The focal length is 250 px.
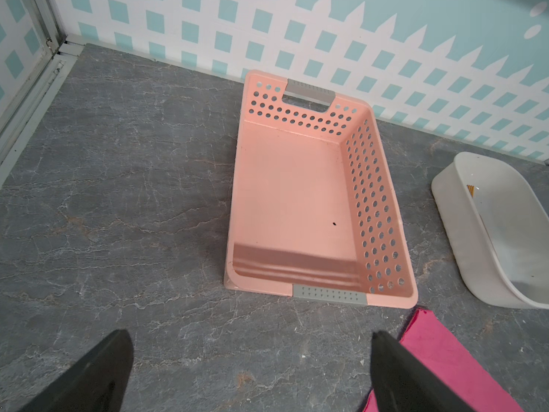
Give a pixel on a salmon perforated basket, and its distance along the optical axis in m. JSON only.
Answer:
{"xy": [373, 204], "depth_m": 0.371}

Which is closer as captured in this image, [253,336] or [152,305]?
[152,305]

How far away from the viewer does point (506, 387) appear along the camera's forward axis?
0.372m

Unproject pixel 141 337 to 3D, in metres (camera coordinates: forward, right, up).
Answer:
(0.248, -0.140, -0.129)

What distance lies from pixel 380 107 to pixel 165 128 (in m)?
0.466

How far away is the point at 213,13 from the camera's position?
410mm

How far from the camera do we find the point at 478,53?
49.7 cm

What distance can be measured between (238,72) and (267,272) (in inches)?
14.97

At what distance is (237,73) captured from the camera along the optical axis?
1.632 feet

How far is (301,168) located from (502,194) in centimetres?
40.0

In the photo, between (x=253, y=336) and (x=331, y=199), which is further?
(x=331, y=199)

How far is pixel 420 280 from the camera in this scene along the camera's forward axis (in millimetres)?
405

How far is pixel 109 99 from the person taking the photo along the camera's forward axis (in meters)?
0.359

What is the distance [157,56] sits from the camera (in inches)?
18.02

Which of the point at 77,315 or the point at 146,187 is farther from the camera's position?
the point at 146,187

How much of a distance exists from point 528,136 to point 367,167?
1.846 feet

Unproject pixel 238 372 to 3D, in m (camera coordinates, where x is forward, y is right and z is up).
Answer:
(0.266, -0.040, -0.168)

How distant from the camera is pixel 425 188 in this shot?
19.91 inches
